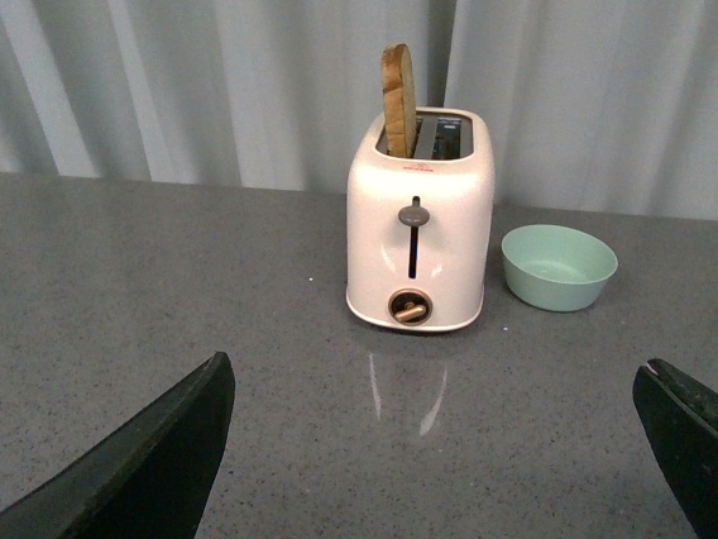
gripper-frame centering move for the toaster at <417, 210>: Right by 1.7 cm; down by 8.5 cm.
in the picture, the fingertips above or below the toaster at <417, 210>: Below.
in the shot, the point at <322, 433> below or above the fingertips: Below.
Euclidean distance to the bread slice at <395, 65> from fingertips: 38.3 cm.
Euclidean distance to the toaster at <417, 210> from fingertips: 29.1 cm.
